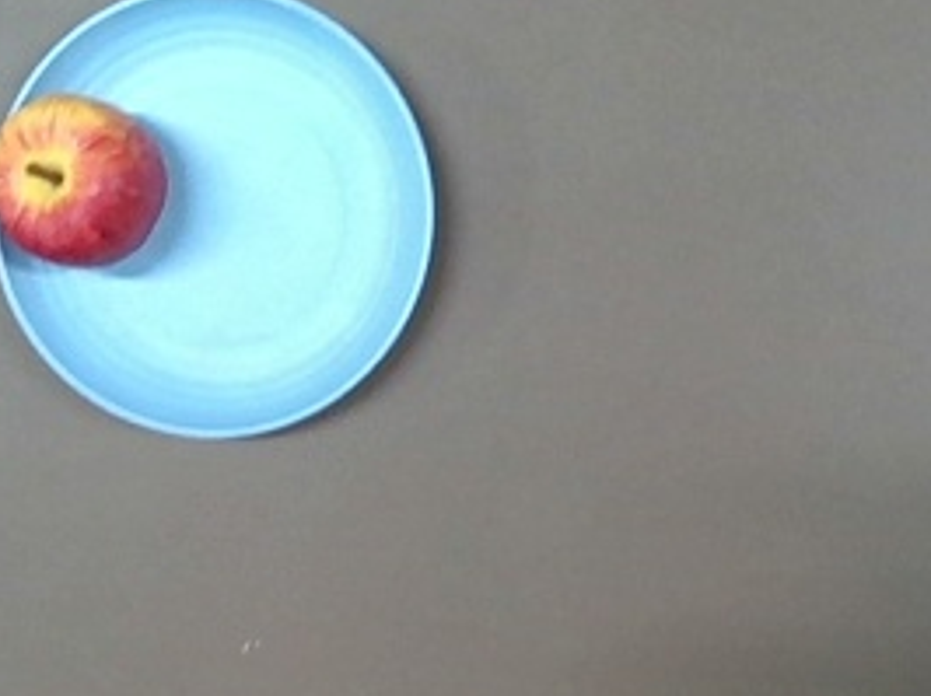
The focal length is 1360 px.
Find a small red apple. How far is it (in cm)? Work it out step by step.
Pixel: (75, 180)
Opposite edges: (77, 99), (77, 264)
Span in the image = 264 - 99 = 165 px
Real span ≈ 6.8 cm
Distance = focal length × real span / span in the image = 1360 × 6.8 / 165 = 56.0 cm
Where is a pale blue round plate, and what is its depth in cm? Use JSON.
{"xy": [285, 267], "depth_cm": 62.2}
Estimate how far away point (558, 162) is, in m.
0.619
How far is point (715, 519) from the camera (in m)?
0.636
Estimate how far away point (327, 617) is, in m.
0.650
